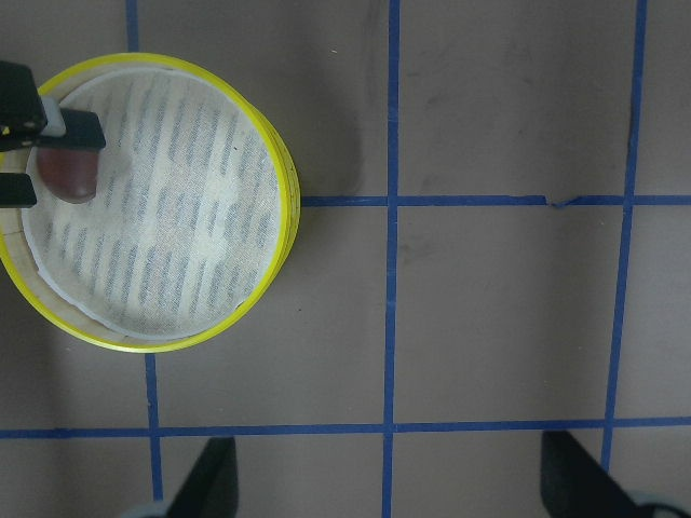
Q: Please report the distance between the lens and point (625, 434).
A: 54 centimeters
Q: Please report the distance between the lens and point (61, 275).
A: 40 centimeters
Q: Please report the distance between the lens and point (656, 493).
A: 55 centimeters
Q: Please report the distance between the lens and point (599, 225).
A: 50 centimeters
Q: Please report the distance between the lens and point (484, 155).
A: 49 centimeters
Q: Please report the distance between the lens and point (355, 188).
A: 49 centimeters
